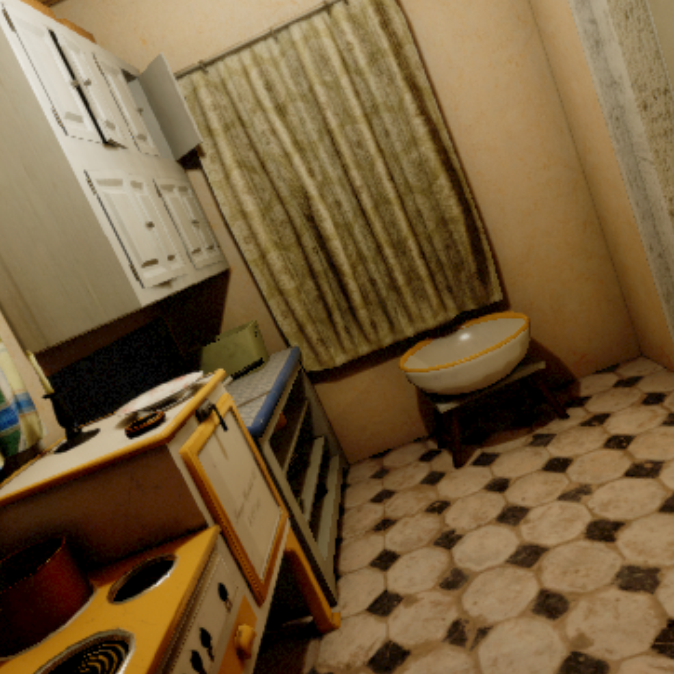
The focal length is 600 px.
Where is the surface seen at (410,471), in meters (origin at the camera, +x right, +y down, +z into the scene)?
(0.40, 0.73, 3.17)

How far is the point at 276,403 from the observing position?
250 cm

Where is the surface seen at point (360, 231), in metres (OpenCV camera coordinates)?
(0.13, -0.57, 3.26)

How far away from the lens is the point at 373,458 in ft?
11.6

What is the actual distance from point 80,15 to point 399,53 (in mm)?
1661

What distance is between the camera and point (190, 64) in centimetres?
317

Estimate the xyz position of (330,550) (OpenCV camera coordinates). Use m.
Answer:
(-0.02, 0.91, 2.52)

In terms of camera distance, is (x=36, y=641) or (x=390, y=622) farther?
(x=390, y=622)

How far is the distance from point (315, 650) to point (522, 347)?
63.0 inches

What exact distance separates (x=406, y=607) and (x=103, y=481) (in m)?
1.21

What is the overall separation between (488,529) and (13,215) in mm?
2108

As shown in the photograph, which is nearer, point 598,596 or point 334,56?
point 598,596

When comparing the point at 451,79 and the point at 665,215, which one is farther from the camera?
the point at 451,79

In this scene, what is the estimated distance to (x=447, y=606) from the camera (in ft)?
6.75

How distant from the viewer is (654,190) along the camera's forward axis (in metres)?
2.45

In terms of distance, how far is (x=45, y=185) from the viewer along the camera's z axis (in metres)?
2.02

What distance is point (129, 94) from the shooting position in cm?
284

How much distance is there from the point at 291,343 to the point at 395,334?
589mm

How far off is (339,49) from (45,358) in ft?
6.63

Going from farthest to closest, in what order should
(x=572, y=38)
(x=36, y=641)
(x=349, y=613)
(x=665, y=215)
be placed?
(x=572, y=38) > (x=665, y=215) > (x=349, y=613) > (x=36, y=641)

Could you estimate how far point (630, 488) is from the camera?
2251 mm

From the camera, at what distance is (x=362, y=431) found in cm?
356

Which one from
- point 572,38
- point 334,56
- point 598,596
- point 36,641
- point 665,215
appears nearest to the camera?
point 36,641
